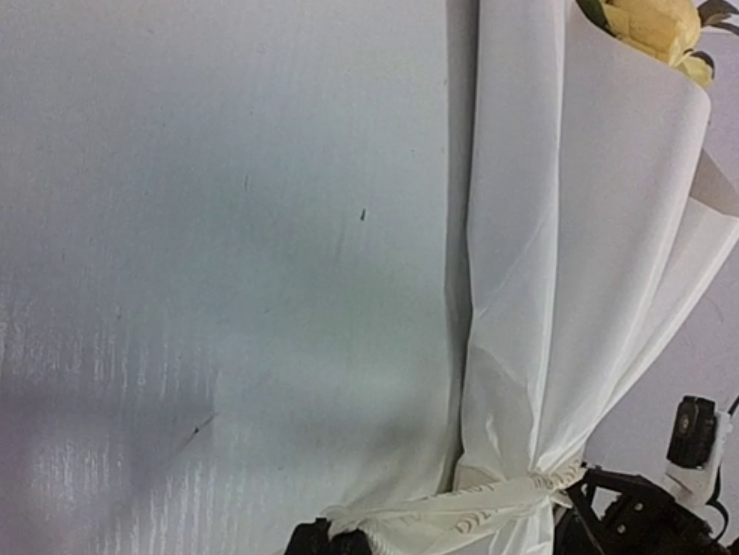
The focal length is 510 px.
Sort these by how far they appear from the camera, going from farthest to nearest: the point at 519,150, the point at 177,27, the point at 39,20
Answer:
the point at 519,150 > the point at 177,27 > the point at 39,20

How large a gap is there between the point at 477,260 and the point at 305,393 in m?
0.103

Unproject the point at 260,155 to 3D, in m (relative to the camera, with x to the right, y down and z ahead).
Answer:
(-0.025, -0.028, 0.114)

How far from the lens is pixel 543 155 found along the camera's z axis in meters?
0.183

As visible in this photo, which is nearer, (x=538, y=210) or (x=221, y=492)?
(x=221, y=492)

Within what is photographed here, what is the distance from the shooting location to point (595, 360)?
0.218 m

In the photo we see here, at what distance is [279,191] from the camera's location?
121 mm

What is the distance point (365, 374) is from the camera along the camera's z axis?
16.2 cm

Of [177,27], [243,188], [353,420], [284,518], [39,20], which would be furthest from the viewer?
[353,420]

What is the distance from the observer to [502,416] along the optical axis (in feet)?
0.726

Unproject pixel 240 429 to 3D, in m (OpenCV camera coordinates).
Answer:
(-0.031, 0.037, 0.117)

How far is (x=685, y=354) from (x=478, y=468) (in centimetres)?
64.2

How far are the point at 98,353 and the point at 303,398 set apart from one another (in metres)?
0.064

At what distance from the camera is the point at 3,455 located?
69mm

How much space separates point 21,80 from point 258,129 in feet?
0.185

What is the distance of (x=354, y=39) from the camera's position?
0.139 m

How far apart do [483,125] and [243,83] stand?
118mm

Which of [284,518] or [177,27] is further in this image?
[284,518]

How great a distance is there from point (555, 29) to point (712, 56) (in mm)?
788

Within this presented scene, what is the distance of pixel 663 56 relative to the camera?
0.645 feet

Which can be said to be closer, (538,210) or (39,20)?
(39,20)

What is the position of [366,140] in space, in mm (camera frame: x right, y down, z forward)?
(-1, -41, 149)

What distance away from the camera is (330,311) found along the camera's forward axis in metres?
0.143
